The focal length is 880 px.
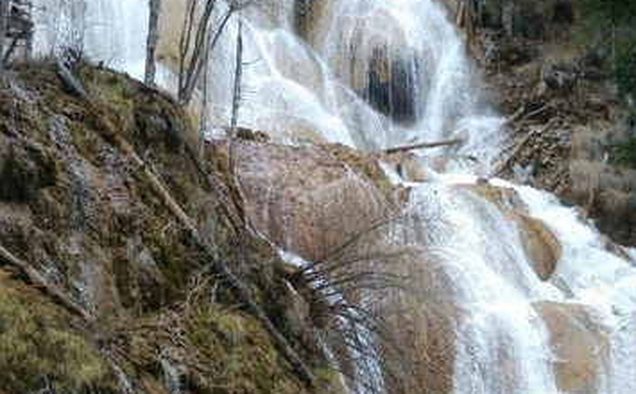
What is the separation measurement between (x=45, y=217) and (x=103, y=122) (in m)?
1.83

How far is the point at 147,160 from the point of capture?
993cm

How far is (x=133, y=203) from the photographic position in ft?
29.3

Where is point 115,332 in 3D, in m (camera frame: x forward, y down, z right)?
(7.34, 1.09, -1.62)

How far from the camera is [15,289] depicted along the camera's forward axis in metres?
6.93

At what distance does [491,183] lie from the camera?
70.7ft

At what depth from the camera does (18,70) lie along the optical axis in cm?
951

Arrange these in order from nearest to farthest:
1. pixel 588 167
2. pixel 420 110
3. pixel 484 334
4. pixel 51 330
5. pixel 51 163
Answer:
pixel 51 330 < pixel 51 163 < pixel 484 334 < pixel 588 167 < pixel 420 110

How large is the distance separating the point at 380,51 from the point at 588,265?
11618 millimetres

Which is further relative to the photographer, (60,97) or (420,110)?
(420,110)

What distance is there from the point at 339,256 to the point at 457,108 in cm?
1715

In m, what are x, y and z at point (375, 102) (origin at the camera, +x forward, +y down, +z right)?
(26.96, -2.90, 1.77)

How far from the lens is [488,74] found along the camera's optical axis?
2977 centimetres

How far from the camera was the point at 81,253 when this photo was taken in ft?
26.0

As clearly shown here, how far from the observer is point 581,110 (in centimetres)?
2733

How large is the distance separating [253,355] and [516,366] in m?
6.87

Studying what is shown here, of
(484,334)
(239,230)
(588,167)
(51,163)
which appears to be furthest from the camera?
(588,167)

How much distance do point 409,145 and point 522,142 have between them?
11.5 ft

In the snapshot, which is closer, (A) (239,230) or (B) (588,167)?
(A) (239,230)

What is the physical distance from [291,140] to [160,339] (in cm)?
1234

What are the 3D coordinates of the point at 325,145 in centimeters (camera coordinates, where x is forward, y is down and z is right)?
(1808, -105, 15)

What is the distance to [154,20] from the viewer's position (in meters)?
15.3

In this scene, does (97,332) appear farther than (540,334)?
No
